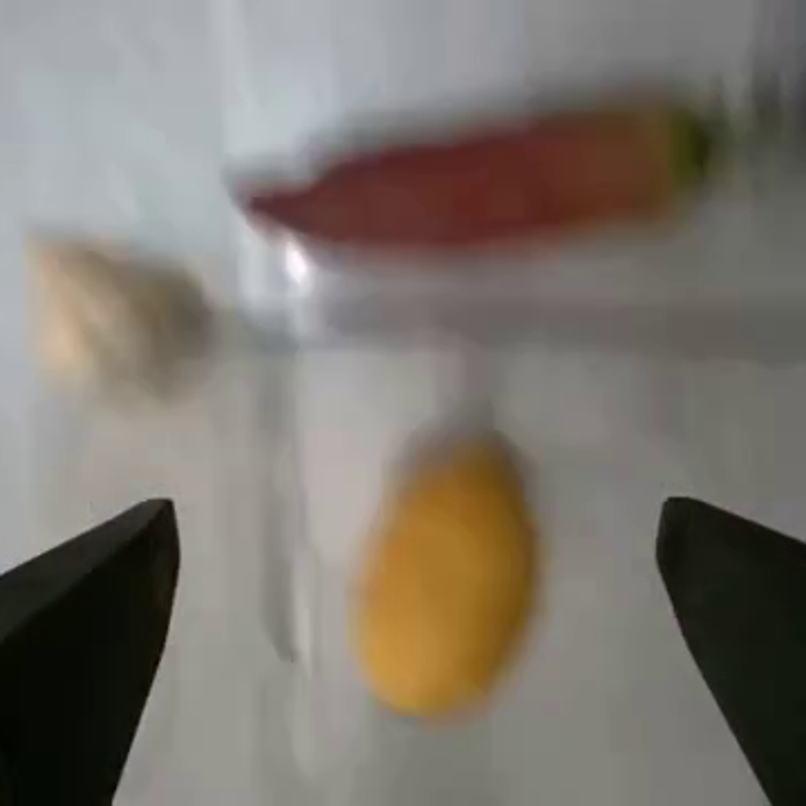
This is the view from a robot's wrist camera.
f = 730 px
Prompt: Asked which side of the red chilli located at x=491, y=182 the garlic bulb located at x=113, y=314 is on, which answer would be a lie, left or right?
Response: Right.

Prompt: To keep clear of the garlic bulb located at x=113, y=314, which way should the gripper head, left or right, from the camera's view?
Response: Right.

